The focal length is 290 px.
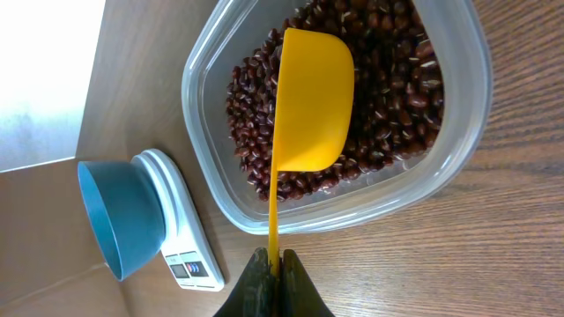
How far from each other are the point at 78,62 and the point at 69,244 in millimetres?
719

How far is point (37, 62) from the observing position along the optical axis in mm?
540

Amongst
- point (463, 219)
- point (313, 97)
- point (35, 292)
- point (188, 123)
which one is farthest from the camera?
point (35, 292)

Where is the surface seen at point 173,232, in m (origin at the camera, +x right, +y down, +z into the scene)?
(-0.144, 0.101, 0.386)

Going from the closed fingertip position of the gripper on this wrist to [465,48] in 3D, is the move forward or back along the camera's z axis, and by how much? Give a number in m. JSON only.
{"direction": "back", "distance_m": 0.019}

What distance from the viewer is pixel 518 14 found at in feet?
0.391

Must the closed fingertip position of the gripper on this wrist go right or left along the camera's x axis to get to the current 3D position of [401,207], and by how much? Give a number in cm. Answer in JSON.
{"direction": "right", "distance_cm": 4.4}

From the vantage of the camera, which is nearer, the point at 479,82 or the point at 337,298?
the point at 479,82

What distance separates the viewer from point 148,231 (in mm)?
357

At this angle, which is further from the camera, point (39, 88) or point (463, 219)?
point (39, 88)

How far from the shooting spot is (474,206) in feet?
0.484

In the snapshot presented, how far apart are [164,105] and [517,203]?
387mm

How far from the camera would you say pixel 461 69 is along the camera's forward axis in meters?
0.076

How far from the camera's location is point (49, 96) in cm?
65.5

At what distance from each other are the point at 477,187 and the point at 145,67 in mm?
423

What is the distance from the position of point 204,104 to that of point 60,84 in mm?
630

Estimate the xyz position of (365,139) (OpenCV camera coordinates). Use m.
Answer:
(0.043, -0.009, 0.144)

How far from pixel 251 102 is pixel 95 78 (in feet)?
1.966

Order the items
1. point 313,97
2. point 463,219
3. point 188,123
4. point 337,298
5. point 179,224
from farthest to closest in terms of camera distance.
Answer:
point 179,224
point 337,298
point 188,123
point 463,219
point 313,97

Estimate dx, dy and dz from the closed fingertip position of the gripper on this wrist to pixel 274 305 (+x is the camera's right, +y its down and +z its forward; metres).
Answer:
(-0.001, 0.003, -0.021)

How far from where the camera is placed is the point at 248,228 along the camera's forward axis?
166 millimetres

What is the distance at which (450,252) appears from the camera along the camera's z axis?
162 mm

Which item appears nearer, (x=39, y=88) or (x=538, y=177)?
(x=538, y=177)

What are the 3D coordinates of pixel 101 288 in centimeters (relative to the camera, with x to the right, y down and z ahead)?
(-62.9, 46.1, 100.3)

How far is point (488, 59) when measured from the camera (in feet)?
0.256

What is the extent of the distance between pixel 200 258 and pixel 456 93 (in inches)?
14.31

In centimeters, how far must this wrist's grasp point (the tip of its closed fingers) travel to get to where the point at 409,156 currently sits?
7.5
